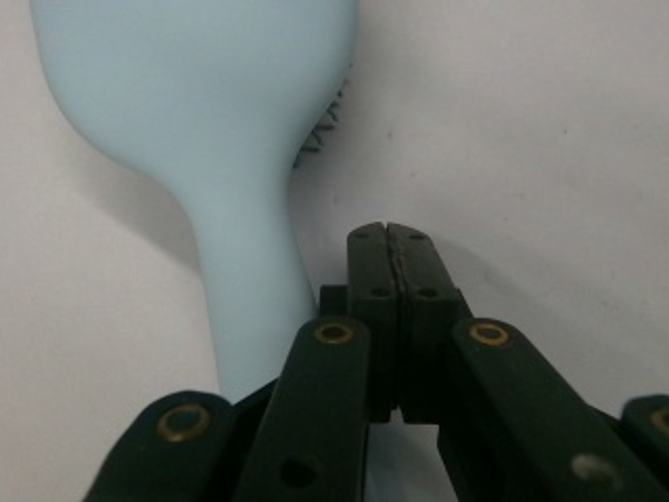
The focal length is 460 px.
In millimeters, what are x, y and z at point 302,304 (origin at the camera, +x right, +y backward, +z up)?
(-6, -90, -11)

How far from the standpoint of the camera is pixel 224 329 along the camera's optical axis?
0.296 ft

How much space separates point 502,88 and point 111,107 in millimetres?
97

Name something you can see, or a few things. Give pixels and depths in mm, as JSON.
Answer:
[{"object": "brush handle", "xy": [245, 275], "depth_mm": 88}]

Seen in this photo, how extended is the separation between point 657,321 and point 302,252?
3.50 inches

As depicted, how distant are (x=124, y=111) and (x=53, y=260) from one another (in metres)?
0.055

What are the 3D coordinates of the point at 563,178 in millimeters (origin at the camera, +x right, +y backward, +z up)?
(59, -115, 19)

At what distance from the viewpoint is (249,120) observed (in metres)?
0.101

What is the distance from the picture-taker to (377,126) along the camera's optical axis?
0.124 m

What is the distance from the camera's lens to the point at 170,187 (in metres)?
0.091

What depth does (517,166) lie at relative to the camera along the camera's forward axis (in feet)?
0.384

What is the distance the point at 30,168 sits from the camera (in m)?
0.135

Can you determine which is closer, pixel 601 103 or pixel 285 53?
pixel 285 53

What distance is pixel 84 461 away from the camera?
11.9 centimetres

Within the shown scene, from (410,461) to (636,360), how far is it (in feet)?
0.193

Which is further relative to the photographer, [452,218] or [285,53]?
[452,218]

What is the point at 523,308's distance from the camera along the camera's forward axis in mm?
111
